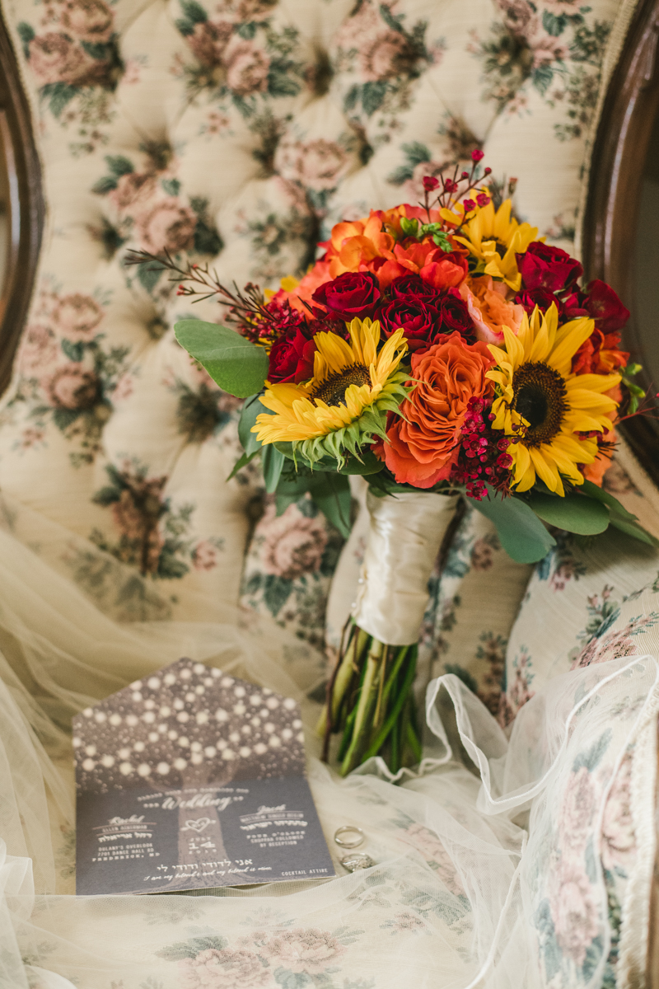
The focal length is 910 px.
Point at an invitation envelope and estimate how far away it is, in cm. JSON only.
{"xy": [193, 787], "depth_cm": 65.2}
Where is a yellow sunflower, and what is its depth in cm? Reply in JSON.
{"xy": [549, 400], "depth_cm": 56.4}
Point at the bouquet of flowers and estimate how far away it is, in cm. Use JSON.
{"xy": [425, 407], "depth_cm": 53.0}
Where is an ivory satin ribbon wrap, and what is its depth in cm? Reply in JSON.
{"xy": [399, 562], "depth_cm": 64.7}
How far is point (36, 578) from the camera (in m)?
0.710
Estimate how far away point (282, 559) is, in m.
0.808
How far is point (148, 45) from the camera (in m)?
0.797
